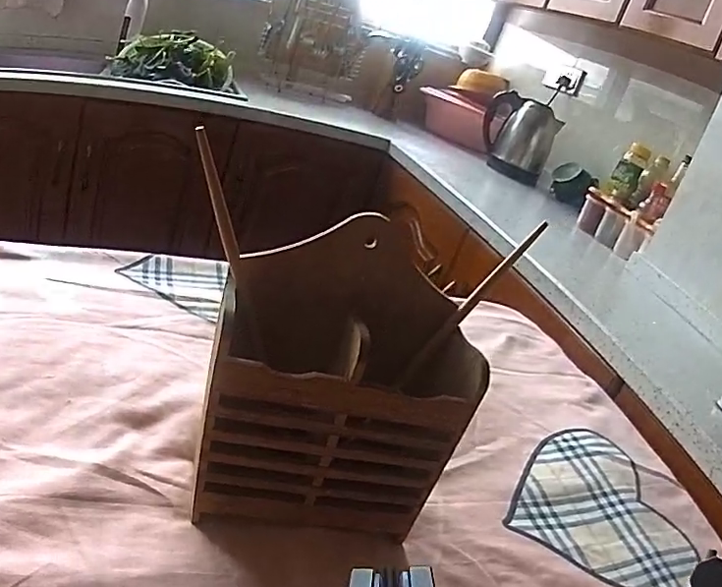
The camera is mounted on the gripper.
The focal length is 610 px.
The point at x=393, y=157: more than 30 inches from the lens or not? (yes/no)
Yes.

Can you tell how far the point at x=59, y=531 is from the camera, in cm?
That's 28.9 centimetres.

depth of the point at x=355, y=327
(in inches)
12.6 inches or so.

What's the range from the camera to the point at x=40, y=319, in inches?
18.1 inches from the camera.

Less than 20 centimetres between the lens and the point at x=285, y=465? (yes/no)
No.

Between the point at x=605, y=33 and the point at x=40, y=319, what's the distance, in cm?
~142.0 centimetres

